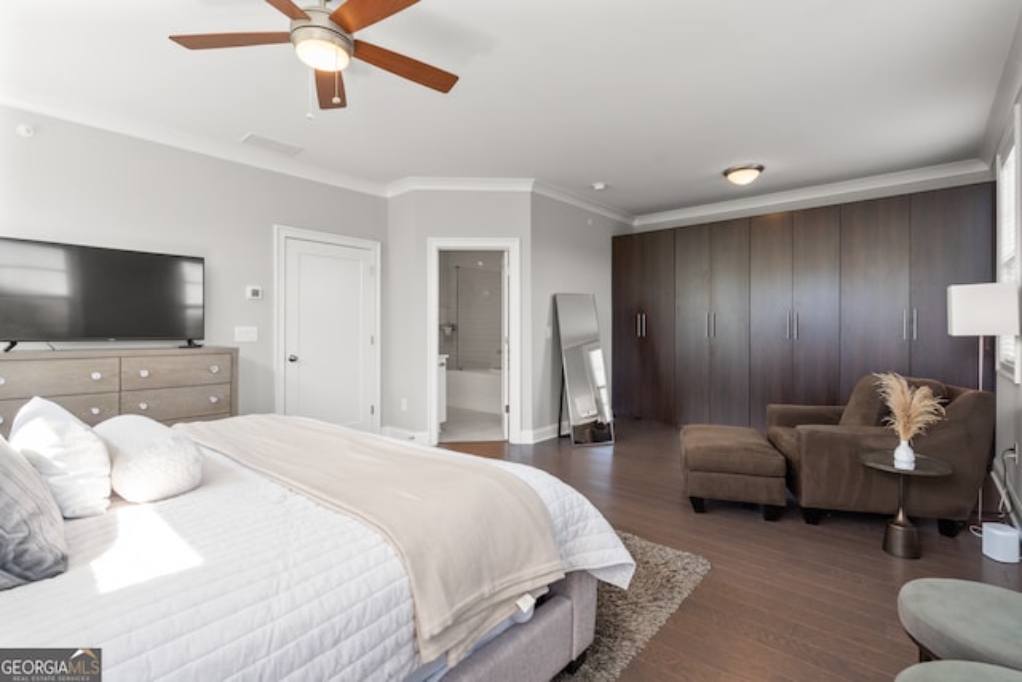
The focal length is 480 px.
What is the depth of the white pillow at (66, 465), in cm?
132.3
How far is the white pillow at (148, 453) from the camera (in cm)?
144.9
